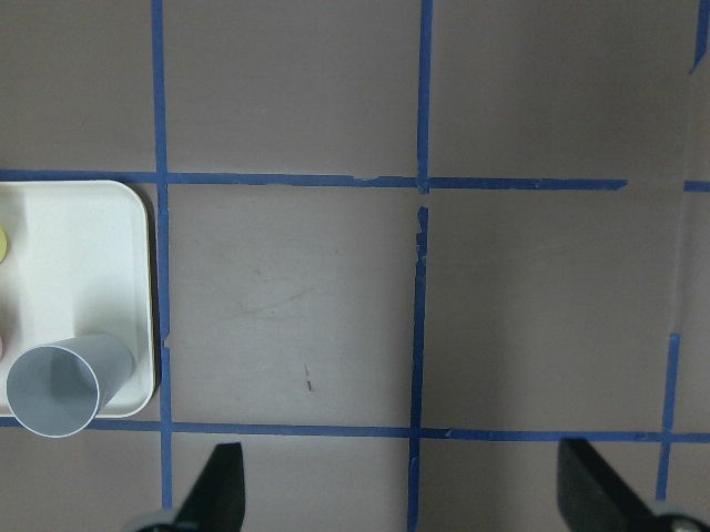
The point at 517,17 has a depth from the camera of 17.9 inches.
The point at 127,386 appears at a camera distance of 19.4 inches.
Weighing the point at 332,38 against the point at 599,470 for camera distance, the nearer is the point at 599,470.
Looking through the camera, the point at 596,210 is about 18.6 inches away.
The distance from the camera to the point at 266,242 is 18.9 inches.
